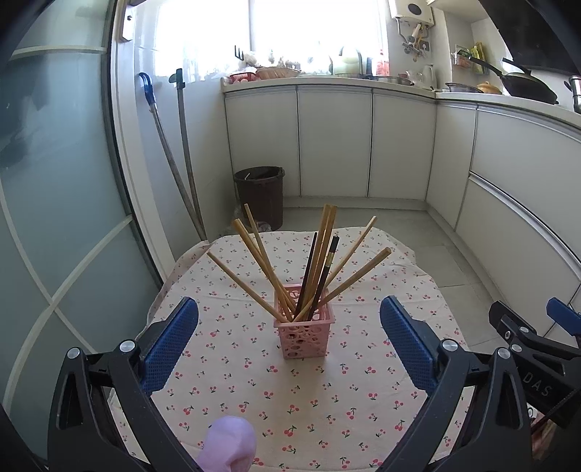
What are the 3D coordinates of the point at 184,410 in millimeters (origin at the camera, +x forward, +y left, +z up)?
(229, 158, -257)

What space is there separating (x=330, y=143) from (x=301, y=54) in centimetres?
93.6

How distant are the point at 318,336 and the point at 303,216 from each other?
103.7 centimetres

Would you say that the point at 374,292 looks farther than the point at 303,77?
No

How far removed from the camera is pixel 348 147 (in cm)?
113.5

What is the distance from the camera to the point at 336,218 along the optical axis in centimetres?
125.6

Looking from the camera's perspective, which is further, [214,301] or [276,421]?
[214,301]

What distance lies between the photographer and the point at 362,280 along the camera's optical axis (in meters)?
0.450

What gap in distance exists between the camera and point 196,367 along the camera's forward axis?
29.7 cm

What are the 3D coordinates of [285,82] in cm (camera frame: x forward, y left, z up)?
(96.2, 2.9, 80.3)

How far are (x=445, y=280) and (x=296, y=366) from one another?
79.5 centimetres

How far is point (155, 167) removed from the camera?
0.556m

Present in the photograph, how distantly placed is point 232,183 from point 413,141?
1086mm

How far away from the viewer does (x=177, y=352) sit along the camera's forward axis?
0.250 ft

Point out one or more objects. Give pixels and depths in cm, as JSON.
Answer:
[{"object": "pink perforated holder", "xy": [304, 336], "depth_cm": 27.9}]

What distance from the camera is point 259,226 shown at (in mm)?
1060

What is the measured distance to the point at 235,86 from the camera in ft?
3.236

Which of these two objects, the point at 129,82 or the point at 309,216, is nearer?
the point at 129,82
